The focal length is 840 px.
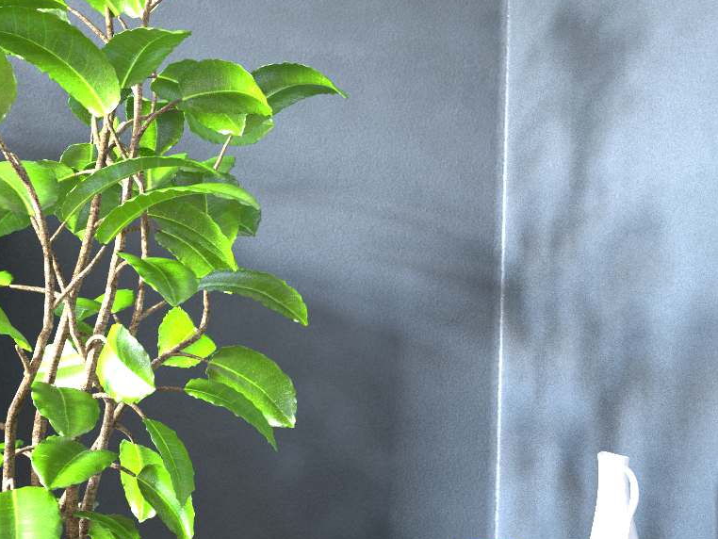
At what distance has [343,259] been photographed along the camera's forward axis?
7.39 feet

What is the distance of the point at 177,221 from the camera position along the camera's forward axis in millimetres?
1309

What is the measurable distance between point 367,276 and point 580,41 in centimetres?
81

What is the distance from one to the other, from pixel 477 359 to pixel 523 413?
213 mm

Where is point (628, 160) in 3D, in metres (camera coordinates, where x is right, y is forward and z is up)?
(0.58, 1.80, 0.24)

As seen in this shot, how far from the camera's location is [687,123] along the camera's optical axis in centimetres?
161

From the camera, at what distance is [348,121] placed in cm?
232

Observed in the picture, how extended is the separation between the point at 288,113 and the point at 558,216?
77 centimetres

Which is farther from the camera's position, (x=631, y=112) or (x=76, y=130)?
(x=76, y=130)

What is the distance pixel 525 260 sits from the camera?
7.35 feet

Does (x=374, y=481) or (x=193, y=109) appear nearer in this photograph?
(x=193, y=109)

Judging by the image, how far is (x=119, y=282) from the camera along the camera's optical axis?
2.09m

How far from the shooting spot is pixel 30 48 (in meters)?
1.29

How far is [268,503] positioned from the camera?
2098mm

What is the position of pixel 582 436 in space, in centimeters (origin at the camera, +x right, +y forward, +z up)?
(50, 187, -37)

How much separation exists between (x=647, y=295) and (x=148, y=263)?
3.33ft

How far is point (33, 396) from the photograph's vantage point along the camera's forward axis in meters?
1.10

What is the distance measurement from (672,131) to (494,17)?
99cm

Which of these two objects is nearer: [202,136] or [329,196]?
[202,136]

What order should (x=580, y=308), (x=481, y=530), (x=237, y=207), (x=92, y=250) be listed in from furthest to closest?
(x=481, y=530), (x=92, y=250), (x=580, y=308), (x=237, y=207)

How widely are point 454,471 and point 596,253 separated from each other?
0.73 meters

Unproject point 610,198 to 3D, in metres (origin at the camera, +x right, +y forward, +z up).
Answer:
(0.56, 1.86, 0.16)

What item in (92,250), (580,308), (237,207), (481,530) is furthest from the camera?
(481,530)
